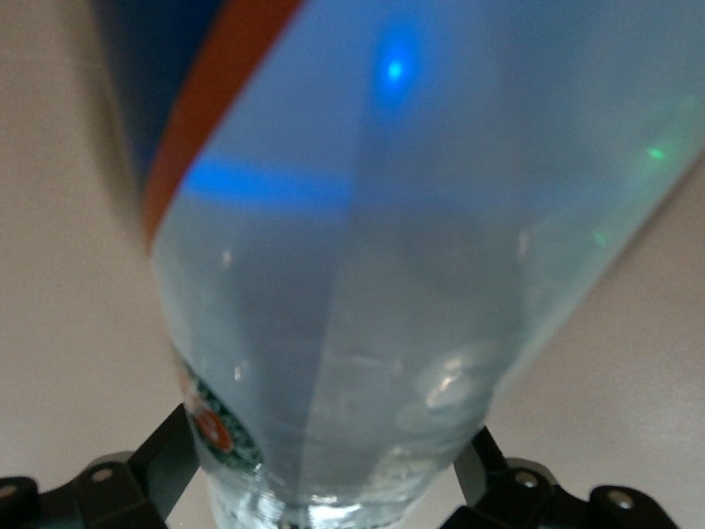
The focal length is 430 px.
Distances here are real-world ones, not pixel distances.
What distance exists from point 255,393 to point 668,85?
148 millimetres

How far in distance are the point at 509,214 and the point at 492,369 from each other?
7.7cm

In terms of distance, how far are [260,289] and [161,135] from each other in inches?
2.06

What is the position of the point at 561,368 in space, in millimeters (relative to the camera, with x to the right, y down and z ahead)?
(84, 41, 174)

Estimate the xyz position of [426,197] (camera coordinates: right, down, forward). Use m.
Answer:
(0.020, -0.020, 0.118)

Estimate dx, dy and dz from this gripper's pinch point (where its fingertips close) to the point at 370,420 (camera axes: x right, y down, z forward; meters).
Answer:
(0.016, -0.003, 0.003)

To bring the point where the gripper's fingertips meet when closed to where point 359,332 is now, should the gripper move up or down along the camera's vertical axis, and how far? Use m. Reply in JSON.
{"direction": "up", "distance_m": 0.041}

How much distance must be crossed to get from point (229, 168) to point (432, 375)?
0.10 meters

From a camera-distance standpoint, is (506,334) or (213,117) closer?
(213,117)

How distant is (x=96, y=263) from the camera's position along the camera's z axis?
0.15m

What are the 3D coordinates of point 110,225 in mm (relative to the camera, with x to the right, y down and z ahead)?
(-78, -14, 135)

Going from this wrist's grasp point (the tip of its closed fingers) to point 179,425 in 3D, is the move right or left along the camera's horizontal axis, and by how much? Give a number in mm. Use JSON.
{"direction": "left", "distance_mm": 44}

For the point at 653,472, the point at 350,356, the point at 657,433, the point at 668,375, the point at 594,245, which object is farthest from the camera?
the point at 653,472

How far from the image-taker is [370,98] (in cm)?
10.1

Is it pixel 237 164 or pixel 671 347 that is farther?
pixel 671 347

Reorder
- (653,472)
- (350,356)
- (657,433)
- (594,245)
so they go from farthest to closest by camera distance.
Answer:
(653,472), (657,433), (350,356), (594,245)

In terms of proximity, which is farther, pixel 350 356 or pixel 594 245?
pixel 350 356

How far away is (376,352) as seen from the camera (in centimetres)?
15.1

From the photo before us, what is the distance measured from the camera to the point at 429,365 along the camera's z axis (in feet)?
0.53

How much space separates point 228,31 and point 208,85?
14 millimetres

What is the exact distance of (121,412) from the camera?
0.23m

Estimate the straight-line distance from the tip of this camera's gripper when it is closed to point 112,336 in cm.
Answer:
9.9

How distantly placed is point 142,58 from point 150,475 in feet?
0.35

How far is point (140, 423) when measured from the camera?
23.3cm

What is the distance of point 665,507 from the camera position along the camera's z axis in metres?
0.27

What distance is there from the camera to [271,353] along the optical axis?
0.15 m

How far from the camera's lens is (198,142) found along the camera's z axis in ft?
0.36
